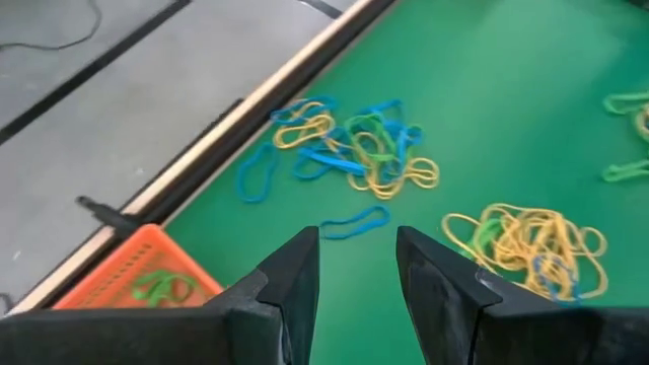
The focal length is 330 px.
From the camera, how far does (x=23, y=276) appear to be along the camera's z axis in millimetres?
1136

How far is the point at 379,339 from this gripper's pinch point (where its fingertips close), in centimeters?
23.9

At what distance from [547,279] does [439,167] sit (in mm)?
156

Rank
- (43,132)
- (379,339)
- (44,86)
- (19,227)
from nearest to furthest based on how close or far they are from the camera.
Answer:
(379,339), (19,227), (43,132), (44,86)

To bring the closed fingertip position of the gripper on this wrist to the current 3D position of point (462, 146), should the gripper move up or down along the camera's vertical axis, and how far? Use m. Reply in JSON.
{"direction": "up", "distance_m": 0.066}

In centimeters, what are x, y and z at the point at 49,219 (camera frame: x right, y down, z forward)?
(-104.9, 12.8, 122.3)

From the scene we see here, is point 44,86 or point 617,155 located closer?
point 617,155

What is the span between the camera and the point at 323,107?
16.02 inches

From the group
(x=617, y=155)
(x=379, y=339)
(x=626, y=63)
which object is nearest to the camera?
(x=379, y=339)

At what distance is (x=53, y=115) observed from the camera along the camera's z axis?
142.1cm

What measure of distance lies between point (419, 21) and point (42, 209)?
58.32 inches

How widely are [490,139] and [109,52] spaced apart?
1808 millimetres

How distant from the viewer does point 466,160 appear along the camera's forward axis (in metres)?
0.387

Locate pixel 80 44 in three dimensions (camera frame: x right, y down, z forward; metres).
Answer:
(-1.206, -0.691, 1.585)

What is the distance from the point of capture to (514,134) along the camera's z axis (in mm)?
402

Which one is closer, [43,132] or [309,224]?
[309,224]

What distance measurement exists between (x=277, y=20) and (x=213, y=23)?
12.62 inches

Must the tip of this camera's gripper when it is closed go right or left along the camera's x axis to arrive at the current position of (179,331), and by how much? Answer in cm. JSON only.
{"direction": "left", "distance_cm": 2.6}

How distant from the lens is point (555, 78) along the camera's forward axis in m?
0.438

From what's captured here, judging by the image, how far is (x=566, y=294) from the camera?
0.324m

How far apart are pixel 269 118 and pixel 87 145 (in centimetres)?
133.5

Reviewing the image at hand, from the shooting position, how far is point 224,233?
34.9 centimetres

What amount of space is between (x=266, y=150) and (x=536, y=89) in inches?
14.28

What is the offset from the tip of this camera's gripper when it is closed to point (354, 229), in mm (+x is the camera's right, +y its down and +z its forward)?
(18, 28, 239)

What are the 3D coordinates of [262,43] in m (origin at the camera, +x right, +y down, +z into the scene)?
(-0.315, -0.687, 1.577)

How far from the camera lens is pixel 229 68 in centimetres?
151.4

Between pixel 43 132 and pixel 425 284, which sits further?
pixel 43 132
